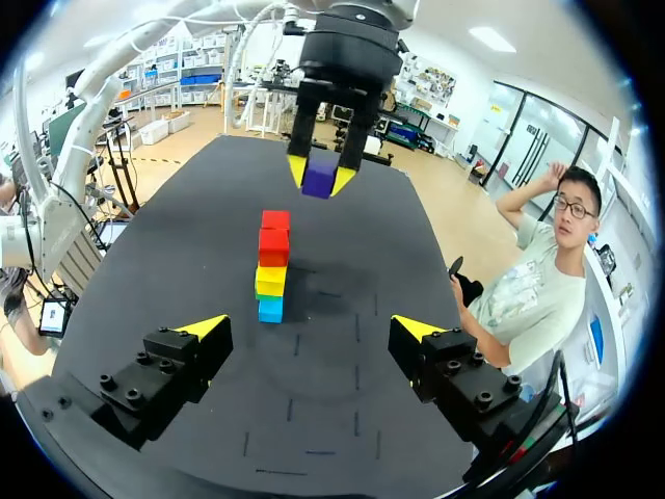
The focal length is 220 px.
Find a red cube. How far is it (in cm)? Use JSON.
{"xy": [273, 239], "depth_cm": 22.4}
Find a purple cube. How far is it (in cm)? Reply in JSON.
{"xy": [319, 174], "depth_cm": 22.2}
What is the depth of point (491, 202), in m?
2.702
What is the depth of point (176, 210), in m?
0.380
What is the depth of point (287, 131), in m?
2.603
